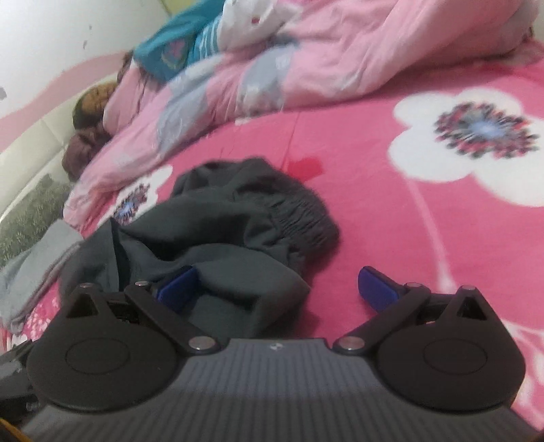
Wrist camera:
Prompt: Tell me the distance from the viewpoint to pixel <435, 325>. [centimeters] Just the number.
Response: 5.6

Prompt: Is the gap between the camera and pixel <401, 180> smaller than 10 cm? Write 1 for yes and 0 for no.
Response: 0

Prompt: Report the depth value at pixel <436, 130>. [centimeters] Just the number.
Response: 23.9

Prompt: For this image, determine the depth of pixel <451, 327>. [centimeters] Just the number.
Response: 5.3

